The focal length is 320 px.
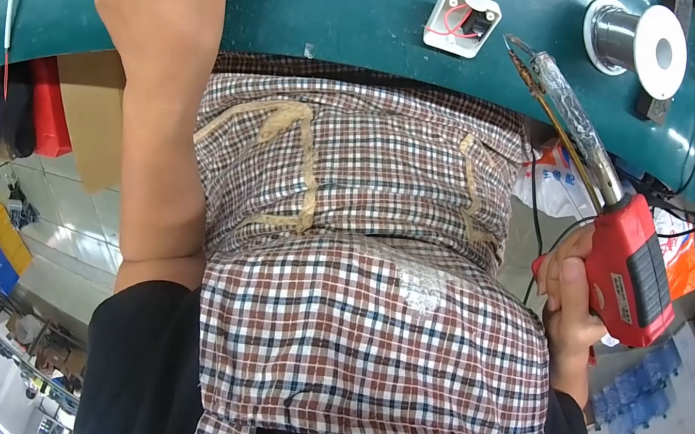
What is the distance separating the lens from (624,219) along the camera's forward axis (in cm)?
10.7

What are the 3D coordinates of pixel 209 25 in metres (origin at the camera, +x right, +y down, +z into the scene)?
(-0.069, -0.096, 0.127)

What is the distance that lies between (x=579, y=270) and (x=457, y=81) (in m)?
0.151

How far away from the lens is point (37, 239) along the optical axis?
1598 mm

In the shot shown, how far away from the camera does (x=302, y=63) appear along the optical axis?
27.6 centimetres

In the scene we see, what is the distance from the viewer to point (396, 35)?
18.6 cm

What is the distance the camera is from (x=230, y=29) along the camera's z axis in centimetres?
18.4

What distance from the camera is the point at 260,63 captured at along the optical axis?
28.1 cm

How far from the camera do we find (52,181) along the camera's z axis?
122.2 centimetres

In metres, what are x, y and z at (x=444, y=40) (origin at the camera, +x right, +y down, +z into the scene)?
(0.064, -0.113, 0.176)

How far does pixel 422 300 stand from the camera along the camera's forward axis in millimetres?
166

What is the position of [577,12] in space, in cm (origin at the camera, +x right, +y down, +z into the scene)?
(17.6, -15.1, 15.4)

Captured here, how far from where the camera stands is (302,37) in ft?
0.623
